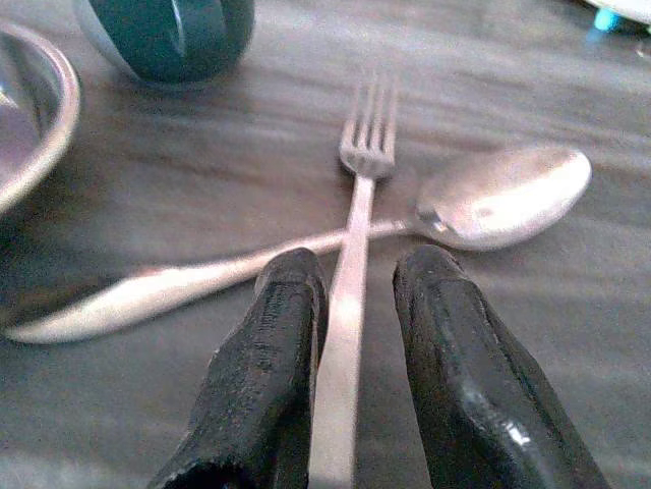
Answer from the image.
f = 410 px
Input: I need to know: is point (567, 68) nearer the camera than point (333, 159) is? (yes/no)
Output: No.
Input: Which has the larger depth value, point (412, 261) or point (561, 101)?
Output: Point (561, 101).
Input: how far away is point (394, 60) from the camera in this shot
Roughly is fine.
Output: About 23 centimeters.
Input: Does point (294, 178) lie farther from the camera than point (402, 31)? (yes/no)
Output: No.
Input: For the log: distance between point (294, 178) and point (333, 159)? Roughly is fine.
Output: About 2 centimeters.
